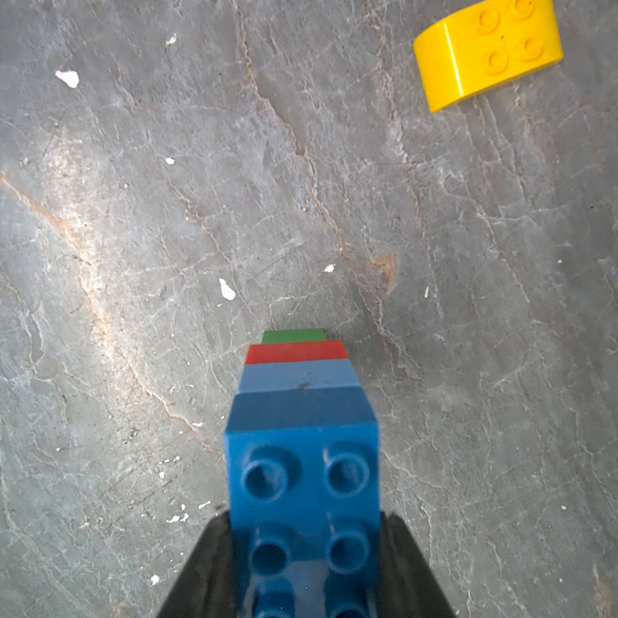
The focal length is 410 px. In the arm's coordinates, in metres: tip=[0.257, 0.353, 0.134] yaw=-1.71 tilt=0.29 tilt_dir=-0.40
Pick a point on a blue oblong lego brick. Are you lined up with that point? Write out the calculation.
Blue oblong lego brick: pixel (307, 374)
Spot straight below the gripper: (308, 539)
Gap right in the picture ≈ 0.001 m
Gap up in the picture ≈ 0.029 m
Picture right, in the arm's axes = (cos(yaw), sin(yaw)) = (cos(-1.71), sin(-1.71)) = (-0.139, -0.990)
Picture up, in the arm's axes = (-sin(yaw), cos(yaw)) = (0.990, -0.139)
Move = gap right × picture right + gap up × picture up = 0.001 × (-0.139, -0.990) + 0.029 × (0.990, -0.139) = (0.029, -0.005) m
New position = tip + move = (0.257, 0.353) + (0.029, -0.005) = (0.286, 0.348) m
Length of the move = √(0.029² + (-0.005)²) = 0.029 m
Lined up (within 0.02 m)? 0.029 ≥ 0.02, so no
